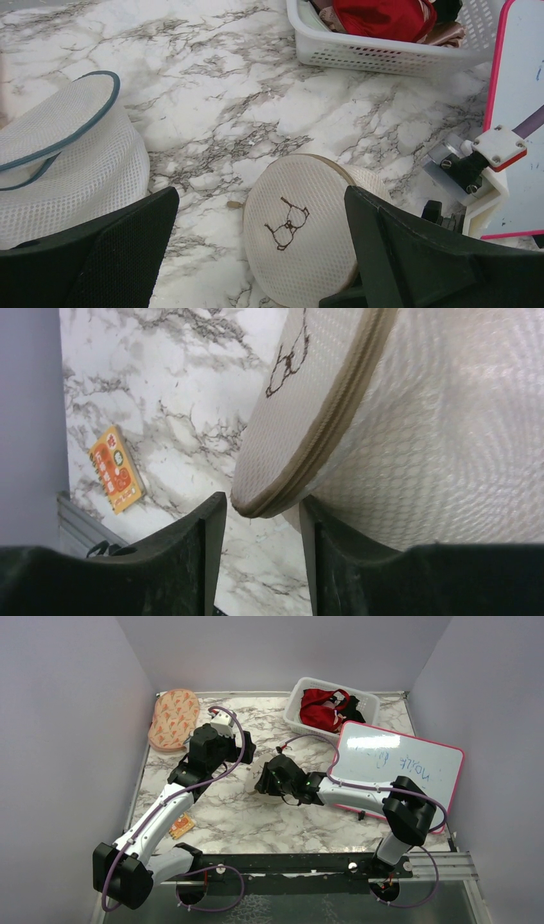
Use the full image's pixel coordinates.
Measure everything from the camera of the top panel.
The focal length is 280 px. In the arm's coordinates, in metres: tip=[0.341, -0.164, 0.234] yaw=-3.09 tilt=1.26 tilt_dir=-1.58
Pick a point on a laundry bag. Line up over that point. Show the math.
Laundry bag: at (298, 244)
Spot straight below the gripper: (237, 235)
Error right in the image ≈ 0.056 m
Error up in the image ≈ -0.017 m
Image right, in the arm's axes = (cos(yaw), sin(yaw)) = (cos(-3.09), sin(-3.09)) = (-0.999, -0.052)
Image up, in the arm's axes = (-sin(yaw), cos(yaw)) = (0.052, -0.999)
Move = error right * image right + error up * image up = 0.056 * (-0.999, -0.052) + (-0.017) * (0.052, -0.999) = (-0.057, 0.014) m
Goal = tip + move = (0.341, -0.164) + (-0.057, 0.014) = (0.284, -0.150) m
Length of the move = sqrt((-0.057)^2 + 0.014^2) = 0.059 m
Lined up already (within 0.02 m)? 0.059 >= 0.02, so no
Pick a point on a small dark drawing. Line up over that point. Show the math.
Small dark drawing: at (286, 226)
Spot straight below the gripper: (237, 235)
Error right in the image ≈ 0.046 m
Error up in the image ≈ 0.002 m
Image right, in the arm's axes = (cos(yaw), sin(yaw)) = (cos(-3.09), sin(-3.09)) = (-0.999, -0.052)
Image up, in the arm's axes = (-sin(yaw), cos(yaw)) = (0.052, -0.999)
Move = error right * image right + error up * image up = 0.046 * (-0.999, -0.052) + 0.002 * (0.052, -0.999) = (-0.046, -0.004) m
Goal = tip + move = (0.341, -0.164) + (-0.046, -0.004) = (0.295, -0.168) m
Length of the move = sqrt((-0.046)^2 + (-0.004)^2) = 0.046 m
Lined up already (within 0.02 m)? 0.046 >= 0.02, so no
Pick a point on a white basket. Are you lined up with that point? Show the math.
White basket: at (385, 54)
Spot straight below the gripper: (237, 235)
Error right in the image ≈ 0.198 m
Error up in the image ≈ 0.248 m
Image right, in the arm's axes = (cos(yaw), sin(yaw)) = (cos(-3.09), sin(-3.09)) = (-0.999, -0.052)
Image up, in the arm's axes = (-sin(yaw), cos(yaw)) = (0.052, -0.999)
Move = error right * image right + error up * image up = 0.198 * (-0.999, -0.052) + 0.248 * (0.052, -0.999) = (-0.185, -0.258) m
Goal = tip + move = (0.341, -0.164) + (-0.185, -0.258) = (0.156, -0.422) m
Length of the move = sqrt((-0.185)^2 + (-0.258)^2) = 0.317 m
Lined up (within 0.02 m)? 0.317 >= 0.02, so no
